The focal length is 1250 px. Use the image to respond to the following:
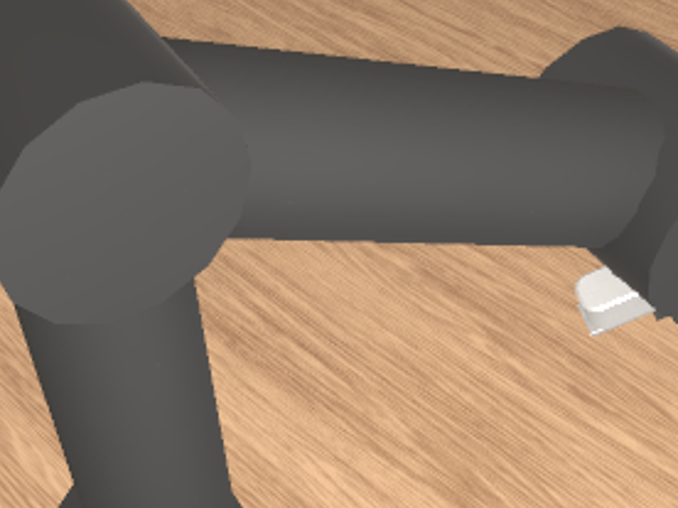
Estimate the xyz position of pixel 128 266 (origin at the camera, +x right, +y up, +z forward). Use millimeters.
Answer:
(-81, -4, 479)

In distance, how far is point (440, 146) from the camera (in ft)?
1.834

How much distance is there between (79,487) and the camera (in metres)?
0.627

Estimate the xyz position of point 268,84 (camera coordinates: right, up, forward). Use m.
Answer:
(-0.029, 0.069, 0.513)

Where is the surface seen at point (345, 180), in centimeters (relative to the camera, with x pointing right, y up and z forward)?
(0.2, 3.1, 53.4)

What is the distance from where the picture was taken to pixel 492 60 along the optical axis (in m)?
1.332

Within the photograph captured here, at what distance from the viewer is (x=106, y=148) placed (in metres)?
0.440

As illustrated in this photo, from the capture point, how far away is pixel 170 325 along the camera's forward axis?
54.4 cm

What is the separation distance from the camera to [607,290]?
31.37 inches

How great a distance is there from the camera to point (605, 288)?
798 millimetres

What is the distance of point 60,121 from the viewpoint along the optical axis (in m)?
0.421

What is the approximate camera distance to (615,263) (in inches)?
26.30
